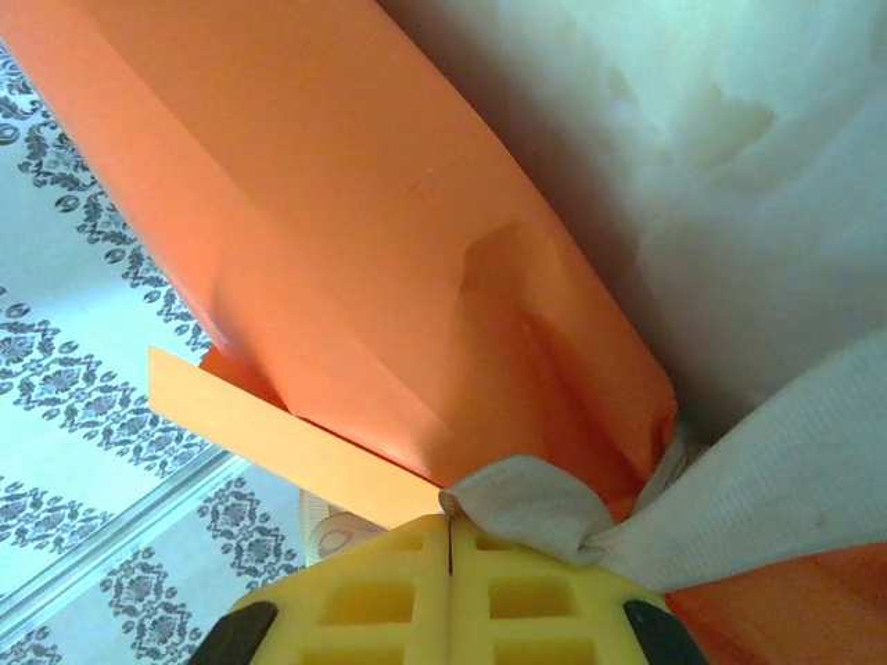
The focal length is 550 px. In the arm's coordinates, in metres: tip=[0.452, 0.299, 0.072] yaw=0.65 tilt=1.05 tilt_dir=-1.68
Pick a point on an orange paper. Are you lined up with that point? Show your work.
Orange paper: at (345, 248)
Going straight down, the gripper lands at: (670, 342)
Offset right in the image ≈ -0.039 m
Offset up in the image ≈ 0.033 m
Image right, in the arm's axes = (cos(yaw), sin(yaw)) = (cos(0.65), sin(0.65)) = (0.796, 0.605)
Image up, in the arm's axes = (-sin(yaw), cos(yaw)) = (-0.605, 0.796)
Move = offset right × image right + offset up × image up = -0.039 × (0.796, 0.605) + 0.033 × (-0.605, 0.796) = (-0.051, 0.003) m
Goal = tip + move = (0.452, 0.299) + (-0.051, 0.003) = (0.401, 0.302) m
Distance to move = √((-0.051)² + 0.003²) = 0.051 m
Lined up (within 0.02 m)? 0.051 ≥ 0.02, so no
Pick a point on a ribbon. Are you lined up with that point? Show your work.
Ribbon: at (534, 506)
Going straight down, the gripper lands at: (670, 342)
Offset right in the image ≈ 0.006 m, ignoring height (the point only appears left of the landing spot because of the viewpoint)
Offset up in the image ≈ 0.022 m, ignoring height (the point only appears below the landing spot because of the viewpoint)
Image right, in the arm's axes = (cos(yaw), sin(yaw)) = (cos(0.65), sin(0.65)) = (0.796, 0.605)
Image up, in the arm's axes = (-sin(yaw), cos(yaw)) = (-0.605, 0.796)
Move = offset right × image right + offset up × image up = 0.006 × (0.796, 0.605) + 0.022 × (-0.605, 0.796) = (-0.009, 0.021) m
Goal = tip + move = (0.452, 0.299) + (-0.009, 0.021) = (0.443, 0.320) m
Distance to move = √((-0.009)² + 0.021²) = 0.023 m
Lined up (within 0.02 m)? 0.023 ≥ 0.02, so no
